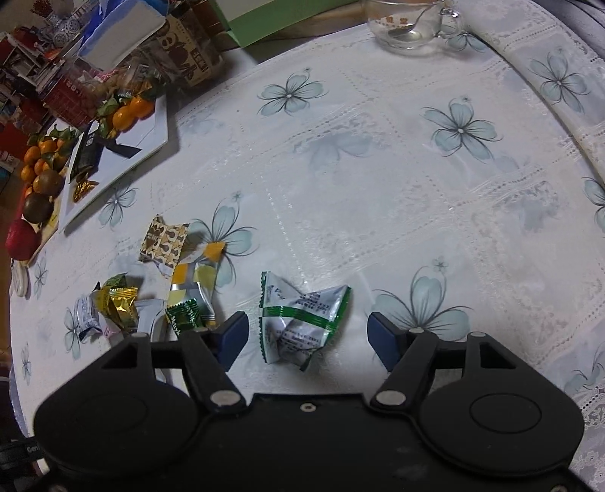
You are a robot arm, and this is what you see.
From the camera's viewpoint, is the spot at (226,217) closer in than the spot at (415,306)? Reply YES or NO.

NO

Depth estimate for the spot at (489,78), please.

~22.8 cm

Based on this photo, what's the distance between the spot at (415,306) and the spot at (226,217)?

~17.6 cm

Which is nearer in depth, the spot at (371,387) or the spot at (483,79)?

The spot at (371,387)

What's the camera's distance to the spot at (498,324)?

~16.5 cm

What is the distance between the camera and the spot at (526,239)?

~17.6 cm

